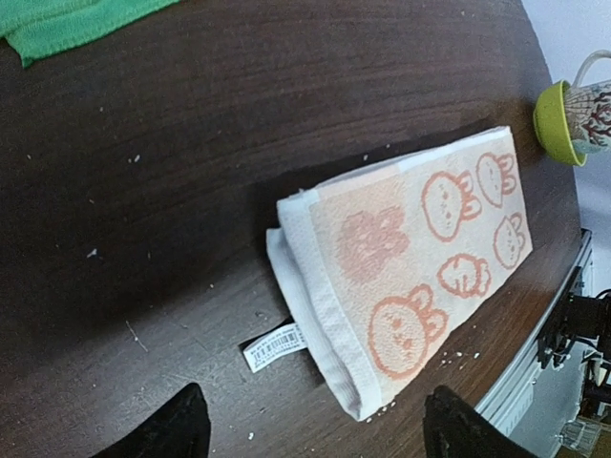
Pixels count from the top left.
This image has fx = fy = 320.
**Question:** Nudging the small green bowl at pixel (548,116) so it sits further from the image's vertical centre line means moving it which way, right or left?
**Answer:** Right.

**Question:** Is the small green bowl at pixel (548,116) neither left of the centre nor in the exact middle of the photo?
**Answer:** Yes.

